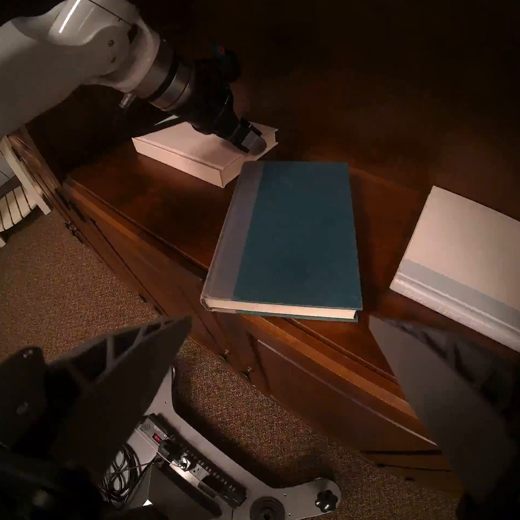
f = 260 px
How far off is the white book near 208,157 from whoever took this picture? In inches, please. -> Looks like 16.4 inches.
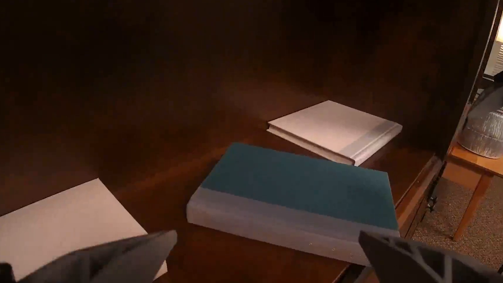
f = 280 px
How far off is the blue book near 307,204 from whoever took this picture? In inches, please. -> Looks like 13.3 inches.
